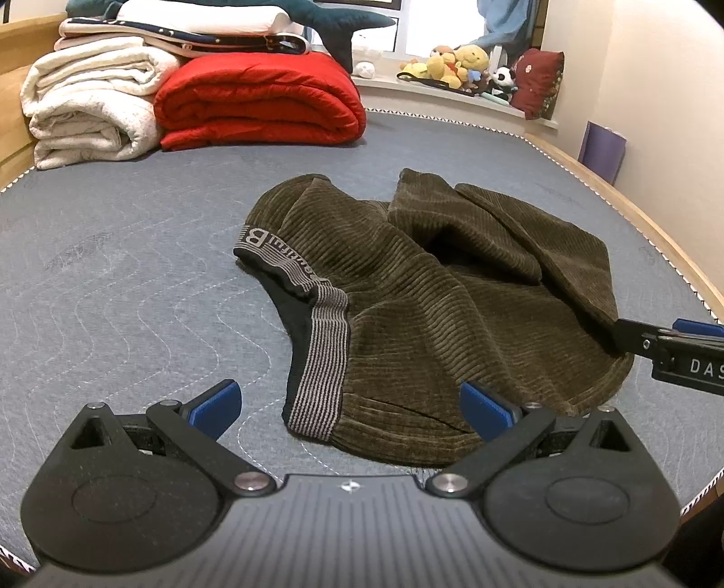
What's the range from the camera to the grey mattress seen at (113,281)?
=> 0.383 m.
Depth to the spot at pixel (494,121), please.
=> 1.323 m.
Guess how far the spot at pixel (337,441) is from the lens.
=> 0.258 m.
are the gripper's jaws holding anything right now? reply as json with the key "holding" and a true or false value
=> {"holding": false}
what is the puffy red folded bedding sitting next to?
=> it's next to the folded cream fleecy blankets.
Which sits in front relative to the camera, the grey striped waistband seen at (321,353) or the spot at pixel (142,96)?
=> The grey striped waistband seen at (321,353).
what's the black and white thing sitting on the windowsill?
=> a panda plush toy
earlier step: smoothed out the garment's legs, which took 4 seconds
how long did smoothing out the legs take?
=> 4 seconds
